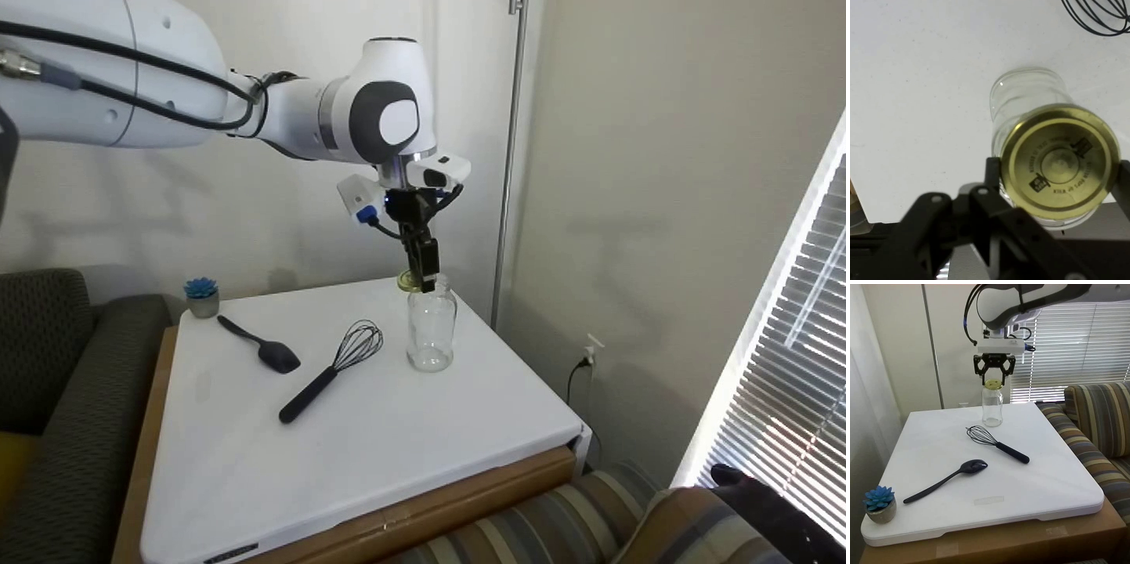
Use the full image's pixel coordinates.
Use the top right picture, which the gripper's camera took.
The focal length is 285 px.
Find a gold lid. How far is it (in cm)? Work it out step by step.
Location: (1046, 136)
Opposite edges: (1010, 132), (1108, 192)
Size in pixels = sqrt((1108 - 1010)**2 + (192 - 132)**2) = 115 px
True size ~ 6.2 cm
Distance = focal length * true size / size in pixels = 285 * 6.2 / 115 = 15.4 cm
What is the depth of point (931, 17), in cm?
28.2
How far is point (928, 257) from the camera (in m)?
0.093
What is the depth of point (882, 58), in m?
0.299
